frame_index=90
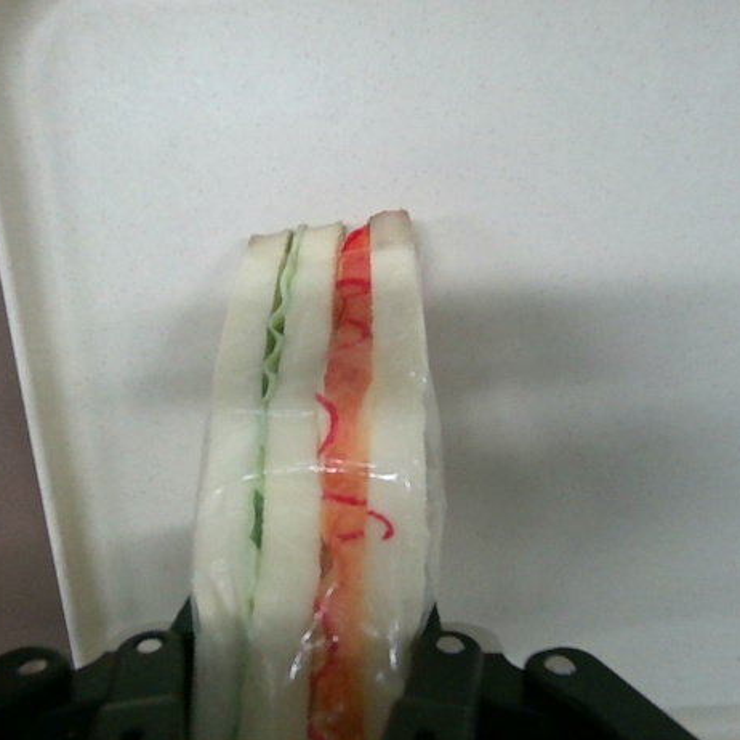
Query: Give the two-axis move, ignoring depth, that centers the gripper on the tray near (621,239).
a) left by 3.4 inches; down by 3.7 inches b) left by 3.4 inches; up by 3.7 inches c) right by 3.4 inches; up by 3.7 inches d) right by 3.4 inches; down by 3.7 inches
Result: c
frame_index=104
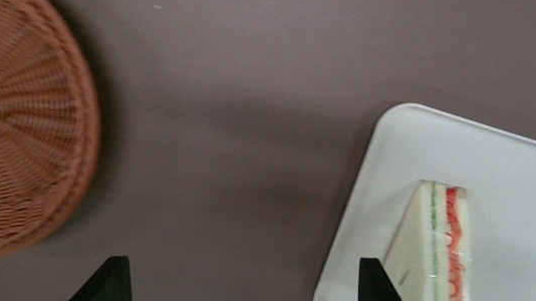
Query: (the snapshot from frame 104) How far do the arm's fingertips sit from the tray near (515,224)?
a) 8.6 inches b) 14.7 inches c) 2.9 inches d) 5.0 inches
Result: b
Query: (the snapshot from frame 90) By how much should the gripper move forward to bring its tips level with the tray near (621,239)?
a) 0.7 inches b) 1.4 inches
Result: b
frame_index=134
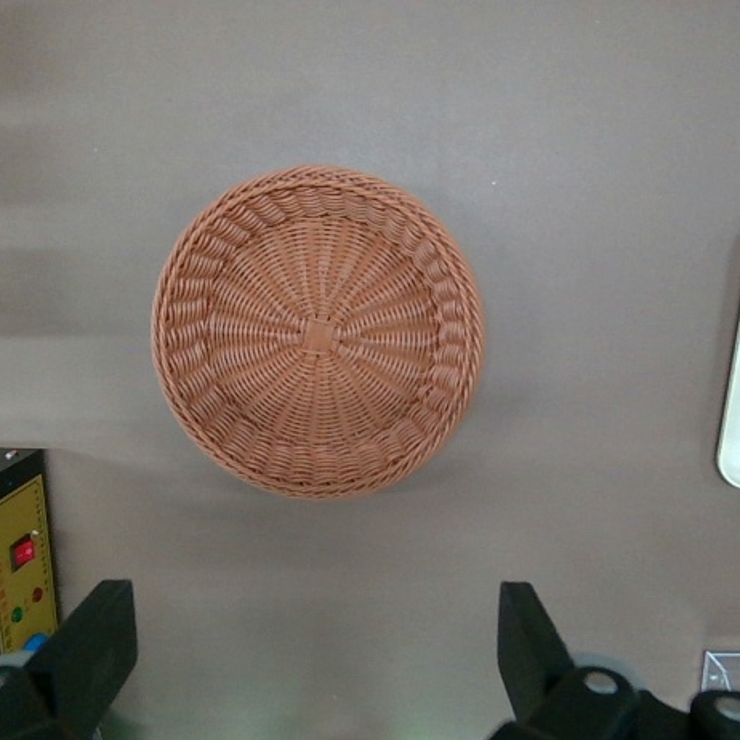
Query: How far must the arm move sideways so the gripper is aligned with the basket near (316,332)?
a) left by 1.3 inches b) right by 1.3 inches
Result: a
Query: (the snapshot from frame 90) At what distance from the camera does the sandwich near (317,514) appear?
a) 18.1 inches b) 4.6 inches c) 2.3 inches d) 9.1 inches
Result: b
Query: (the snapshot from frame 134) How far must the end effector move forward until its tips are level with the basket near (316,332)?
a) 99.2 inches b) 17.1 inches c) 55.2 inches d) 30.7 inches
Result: b
